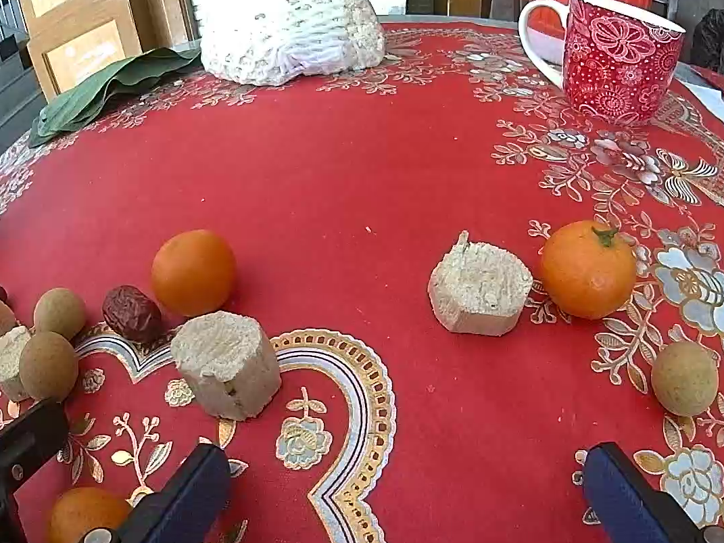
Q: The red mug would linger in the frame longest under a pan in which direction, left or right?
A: right
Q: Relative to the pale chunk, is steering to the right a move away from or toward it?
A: toward
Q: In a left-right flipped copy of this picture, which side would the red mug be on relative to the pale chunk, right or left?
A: left
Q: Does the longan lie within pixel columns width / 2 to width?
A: yes
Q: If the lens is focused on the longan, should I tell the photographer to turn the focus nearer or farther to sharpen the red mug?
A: farther
